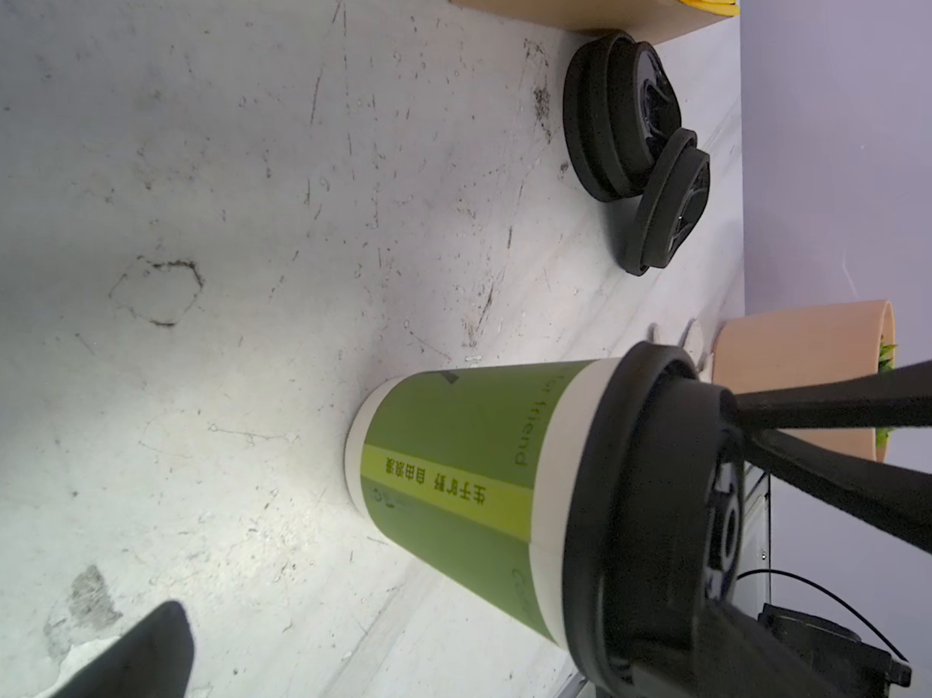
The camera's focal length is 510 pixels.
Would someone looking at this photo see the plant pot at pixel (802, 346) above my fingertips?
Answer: Yes
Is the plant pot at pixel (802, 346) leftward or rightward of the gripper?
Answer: Right
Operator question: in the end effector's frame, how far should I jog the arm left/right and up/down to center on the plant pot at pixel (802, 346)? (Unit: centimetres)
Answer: Right 29.2 centimetres, down 9.9 centimetres
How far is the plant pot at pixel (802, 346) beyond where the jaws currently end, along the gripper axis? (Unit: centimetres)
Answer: 30.4 centimetres
